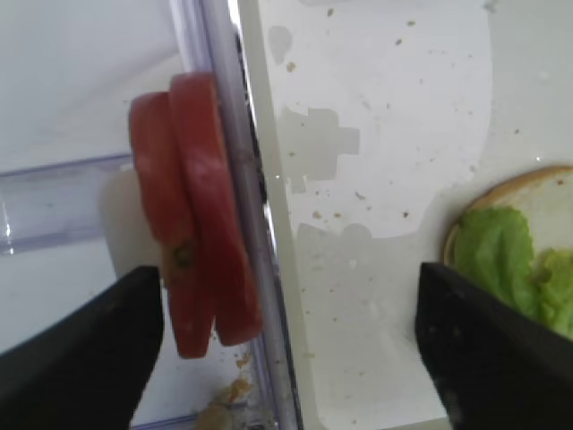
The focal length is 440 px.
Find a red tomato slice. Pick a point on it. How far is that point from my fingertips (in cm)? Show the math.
Where the fingertips would meet: at (291, 295), depth ≈ 12.1 cm
Red tomato slice: at (167, 210), depth ≈ 13.3 cm
Forward = object depth - fingertip depth = 13.3 - 12.1 = 1.2 cm
Right of the fingertips ≈ -3.7 cm
Down from the fingertips ≈ -2.3 cm
Total distance = √(forward² + right² + down²) = √(1.2² + (-3.7)² + (-2.3)²) = 4.5 cm
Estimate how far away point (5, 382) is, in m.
0.065
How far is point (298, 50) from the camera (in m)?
0.175
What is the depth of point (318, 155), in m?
0.189
